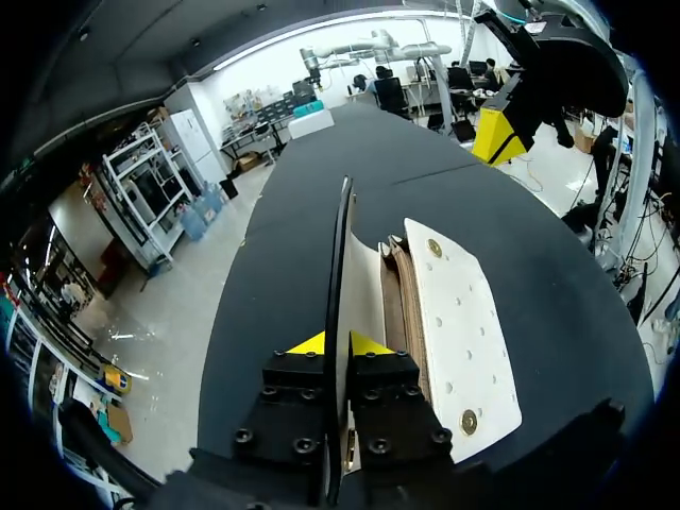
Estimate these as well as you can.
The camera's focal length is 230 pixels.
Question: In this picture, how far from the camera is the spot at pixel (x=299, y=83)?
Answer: 12.8 ft

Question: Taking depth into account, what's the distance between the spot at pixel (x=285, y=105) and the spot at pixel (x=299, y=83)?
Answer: 2.0 ft

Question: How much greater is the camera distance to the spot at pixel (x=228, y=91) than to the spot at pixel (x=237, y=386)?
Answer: 12.2 ft

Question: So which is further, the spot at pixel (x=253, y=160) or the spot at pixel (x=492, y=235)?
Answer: The spot at pixel (x=253, y=160)

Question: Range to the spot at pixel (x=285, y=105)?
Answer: 13.6 ft

